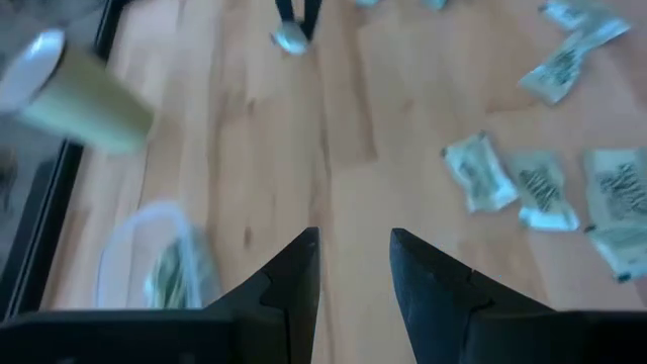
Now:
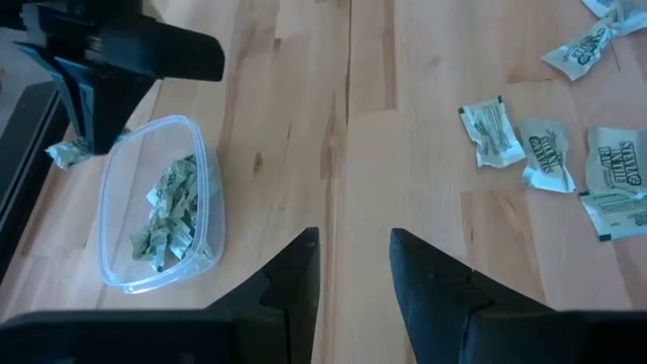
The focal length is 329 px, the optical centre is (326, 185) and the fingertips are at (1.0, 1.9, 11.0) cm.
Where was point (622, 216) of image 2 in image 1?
[638, 251]
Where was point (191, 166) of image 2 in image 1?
[180, 254]
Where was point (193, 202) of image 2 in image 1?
[184, 295]
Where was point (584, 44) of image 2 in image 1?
[560, 62]
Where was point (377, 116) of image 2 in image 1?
[359, 170]
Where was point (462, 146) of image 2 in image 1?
[450, 191]
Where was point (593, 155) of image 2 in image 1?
[593, 183]
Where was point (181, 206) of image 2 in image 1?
[174, 300]
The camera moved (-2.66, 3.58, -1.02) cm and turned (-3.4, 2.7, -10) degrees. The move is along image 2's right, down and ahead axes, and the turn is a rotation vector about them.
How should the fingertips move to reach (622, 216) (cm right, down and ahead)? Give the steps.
In image 1: (638, 251)
Lens distortion: small
Corrected for the turn = (638, 251) rotated by (3.4, -2.7, 10) degrees = (592, 278)
Shift in y = 278 - 216 = 62 px
Pixels from centre = 278 - 185 = 93 px
Depth = (focal length * move down - pixels from centre * move ahead) / shift = (329 * 3.58 - 93 * (-1.02)) / 62 = (1177.82 - (-94.86)) / 62 = 1272.68 / 62 = 20.5 cm
Right of the camera ≈ 18.7 cm
Down from the camera ≈ 2.0 cm
From the fingertips = (right, down, depth) - fingertips = (18.7, 2.0, 20.5) - (1.0, 1.9, 11.0) = (17.7, 0.1, 9.5) cm
If I closed now, would that point be between the fingertips? no
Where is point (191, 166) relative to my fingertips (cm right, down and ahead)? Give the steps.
In image 1: (180, 254)
Lens distortion: small
Corrected for the turn = (180, 254) rotated by (3.4, -2.7, 10) degrees = (154, 207)
Shift in y = 207 - 166 = 41 px
Pixels from centre = 207 - 185 = 22 px
Depth = (focal length * move down - pixels from centre * move ahead) / shift = (329 * 3.58 - 22 * (-1.02)) / 41 = (1177.82 - (-22.44)) / 41 = 1200.26 / 41 = 29.3 cm
Right of the camera = (x - centre x) * depth / focal length = (191 - 326) * 29.3 / 329 = -12.0 cm
Down from the camera = (y - centre y) * depth / focal length = (166 - 185) * 29.3 / 329 = -1.7 cm
From the fingertips = (right, down, depth) - fingertips = (-12.0, -1.7, 29.3) - (1.0, 1.9, 11.0) = (-13.0, -3.6, 18.3) cm
If I closed now, would that point be between the fingertips? no
